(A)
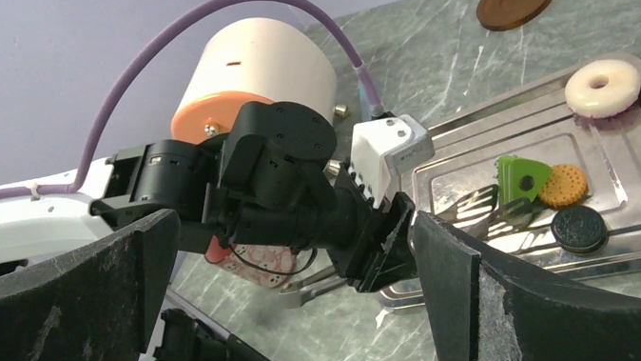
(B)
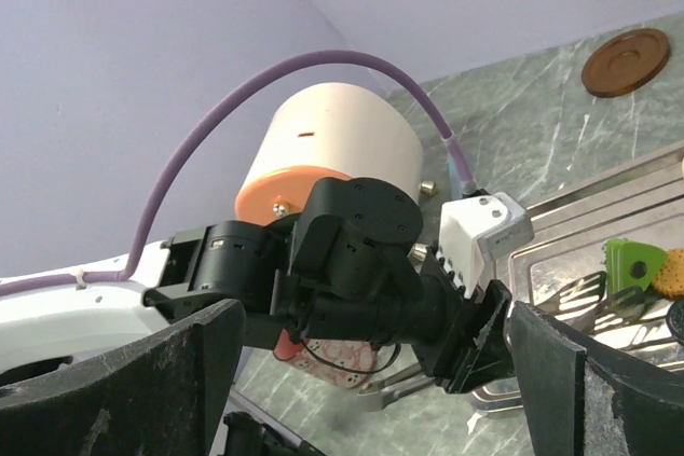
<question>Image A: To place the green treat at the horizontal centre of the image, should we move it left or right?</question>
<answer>Left</answer>
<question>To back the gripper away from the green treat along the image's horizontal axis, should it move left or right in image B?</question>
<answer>Left</answer>
